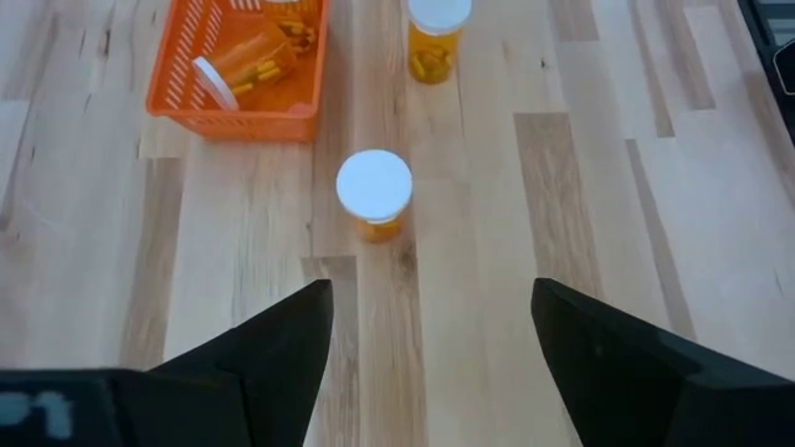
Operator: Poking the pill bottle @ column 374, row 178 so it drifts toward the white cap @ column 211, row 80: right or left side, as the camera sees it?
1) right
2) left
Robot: 1)
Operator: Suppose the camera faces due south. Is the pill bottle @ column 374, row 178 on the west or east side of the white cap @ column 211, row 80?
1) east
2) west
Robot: 2)
